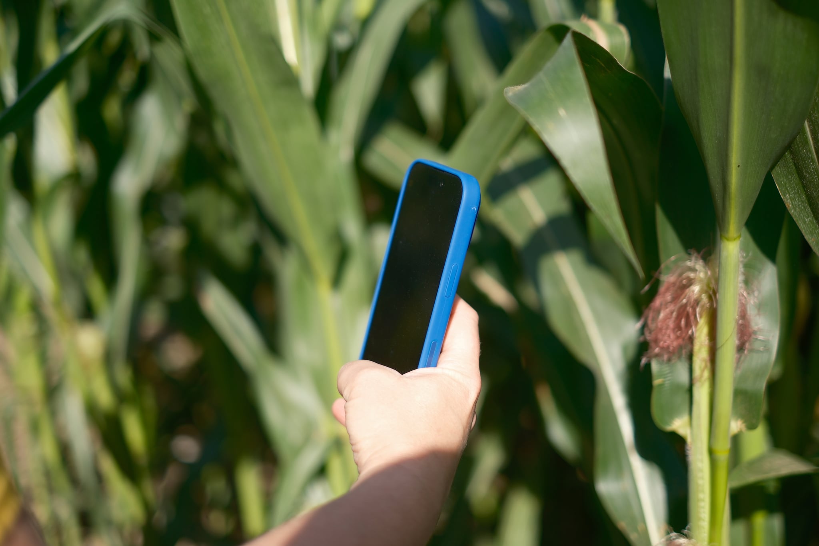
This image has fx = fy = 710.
How wide does the hand have to open to take the reddish corn silk?
~68 millimetres
What's the actual width across the sunlit leaf at (600,137)?
~67 millimetres
From where this photo was taken, how far away is the smartphone?
~451 millimetres
